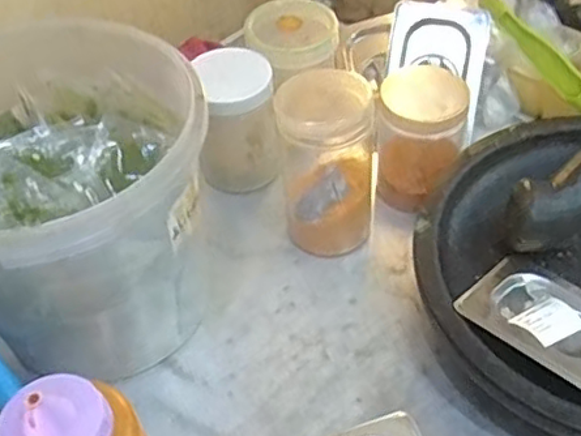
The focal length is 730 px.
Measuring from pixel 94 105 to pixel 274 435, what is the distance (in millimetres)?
333

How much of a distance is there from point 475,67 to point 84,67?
1.438 feet

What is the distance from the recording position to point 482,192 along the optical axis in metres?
0.73

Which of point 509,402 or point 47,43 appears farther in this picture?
point 47,43

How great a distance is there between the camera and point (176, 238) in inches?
23.26

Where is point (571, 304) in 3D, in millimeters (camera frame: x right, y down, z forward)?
(252, 78, 634)

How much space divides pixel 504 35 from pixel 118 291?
533 mm

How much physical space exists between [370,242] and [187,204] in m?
0.25

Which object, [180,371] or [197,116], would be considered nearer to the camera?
[197,116]

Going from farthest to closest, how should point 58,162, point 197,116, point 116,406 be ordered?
point 58,162 → point 197,116 → point 116,406

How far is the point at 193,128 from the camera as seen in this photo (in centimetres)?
55.1

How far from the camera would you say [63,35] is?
0.64 metres

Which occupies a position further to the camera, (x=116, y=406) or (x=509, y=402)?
(x=509, y=402)

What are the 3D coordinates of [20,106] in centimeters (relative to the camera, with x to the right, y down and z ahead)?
(-24.1, -9.9, 67.3)

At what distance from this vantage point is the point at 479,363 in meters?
0.58

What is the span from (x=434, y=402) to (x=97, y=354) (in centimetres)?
30.0

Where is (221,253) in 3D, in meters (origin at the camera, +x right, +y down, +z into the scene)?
(-0.072, 0.039, 0.769)

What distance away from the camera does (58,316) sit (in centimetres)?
58.2

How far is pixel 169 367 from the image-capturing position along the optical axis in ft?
2.23

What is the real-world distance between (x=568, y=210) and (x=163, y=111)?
0.37 m

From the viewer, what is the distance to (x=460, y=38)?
83.9 centimetres

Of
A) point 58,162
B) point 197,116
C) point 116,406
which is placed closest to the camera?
point 116,406

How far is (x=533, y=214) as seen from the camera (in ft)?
2.10
